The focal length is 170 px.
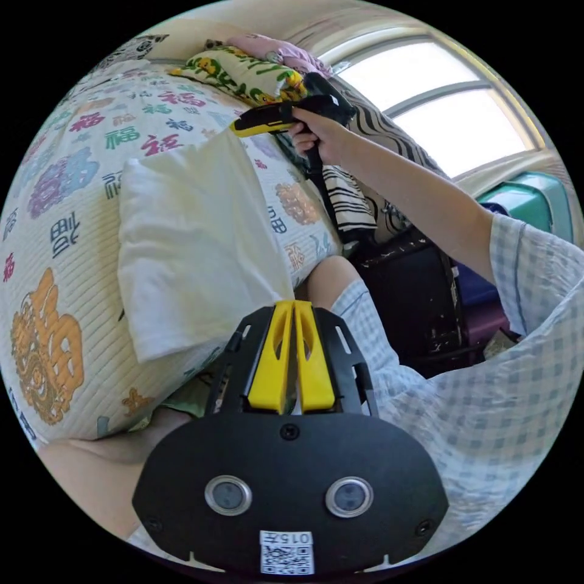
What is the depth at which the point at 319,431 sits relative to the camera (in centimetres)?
4.5

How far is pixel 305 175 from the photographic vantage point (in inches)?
24.13

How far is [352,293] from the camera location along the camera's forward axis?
375 mm

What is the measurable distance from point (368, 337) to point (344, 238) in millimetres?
424

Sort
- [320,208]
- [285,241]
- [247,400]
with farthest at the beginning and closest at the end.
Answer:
1. [320,208]
2. [285,241]
3. [247,400]

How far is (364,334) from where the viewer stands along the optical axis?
1.035 feet

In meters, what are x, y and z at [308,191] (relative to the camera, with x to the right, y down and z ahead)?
(0.053, -0.398, 0.576)

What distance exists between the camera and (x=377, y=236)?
2.622ft

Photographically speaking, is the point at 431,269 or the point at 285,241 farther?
the point at 431,269

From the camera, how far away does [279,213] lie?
413 mm

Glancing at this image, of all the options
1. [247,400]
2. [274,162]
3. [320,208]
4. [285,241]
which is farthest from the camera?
[320,208]

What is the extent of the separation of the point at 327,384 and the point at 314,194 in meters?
0.691

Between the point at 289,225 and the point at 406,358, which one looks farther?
the point at 406,358

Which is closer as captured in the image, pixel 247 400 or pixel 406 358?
pixel 247 400

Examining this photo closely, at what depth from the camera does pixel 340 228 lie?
1.883 ft

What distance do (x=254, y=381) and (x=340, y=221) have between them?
2.019 ft

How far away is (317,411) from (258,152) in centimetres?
66.6

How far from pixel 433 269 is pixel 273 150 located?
2.532 ft

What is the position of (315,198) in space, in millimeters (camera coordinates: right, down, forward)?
(80, -382, 595)

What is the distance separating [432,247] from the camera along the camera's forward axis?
49.7cm

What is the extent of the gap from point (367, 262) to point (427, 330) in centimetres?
40.7

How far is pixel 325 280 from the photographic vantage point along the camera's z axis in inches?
17.10

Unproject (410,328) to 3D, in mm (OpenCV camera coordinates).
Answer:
(507, 137, 641)
